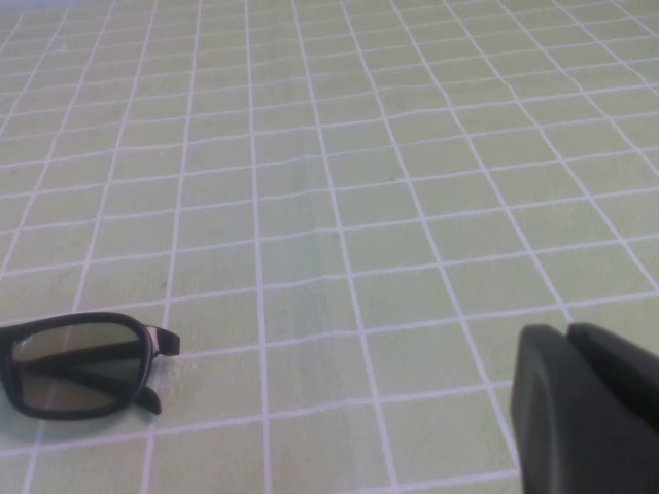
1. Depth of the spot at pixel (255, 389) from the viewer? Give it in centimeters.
around 29.5 cm
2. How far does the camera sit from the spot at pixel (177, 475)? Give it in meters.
around 0.264 m
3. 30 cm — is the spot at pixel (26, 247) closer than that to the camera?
no
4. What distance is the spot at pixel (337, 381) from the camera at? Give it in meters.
around 0.295 m
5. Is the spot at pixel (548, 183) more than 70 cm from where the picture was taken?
no
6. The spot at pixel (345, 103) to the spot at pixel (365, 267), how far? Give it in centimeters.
around 20.5 cm
